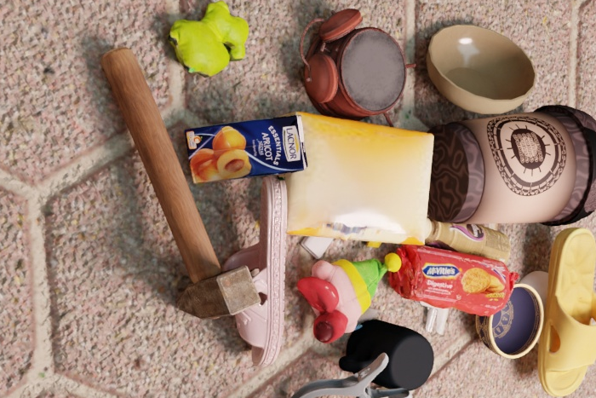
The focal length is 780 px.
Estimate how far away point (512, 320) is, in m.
1.149
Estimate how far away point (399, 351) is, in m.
0.992
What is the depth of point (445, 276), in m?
1.031
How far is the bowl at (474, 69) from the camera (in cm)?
105.9
